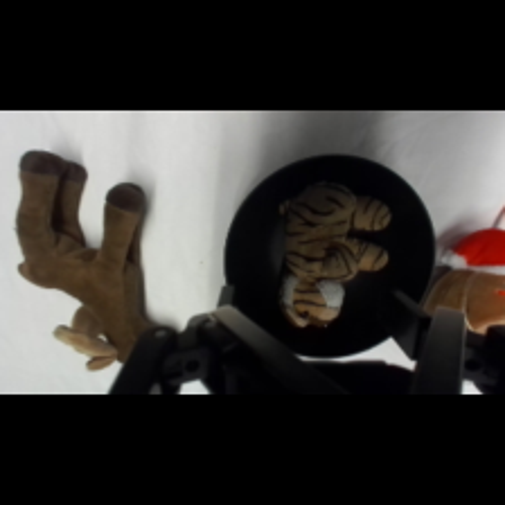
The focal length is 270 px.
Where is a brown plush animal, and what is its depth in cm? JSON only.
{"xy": [84, 253], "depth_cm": 25.3}
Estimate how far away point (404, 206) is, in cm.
23.2
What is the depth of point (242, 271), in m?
0.25
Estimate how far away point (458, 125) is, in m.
0.25
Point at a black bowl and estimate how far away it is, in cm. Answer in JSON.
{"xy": [251, 231], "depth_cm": 24.7}
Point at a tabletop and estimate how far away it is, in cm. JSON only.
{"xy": [181, 147], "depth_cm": 26.4}
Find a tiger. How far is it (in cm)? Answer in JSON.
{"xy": [325, 262], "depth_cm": 21.9}
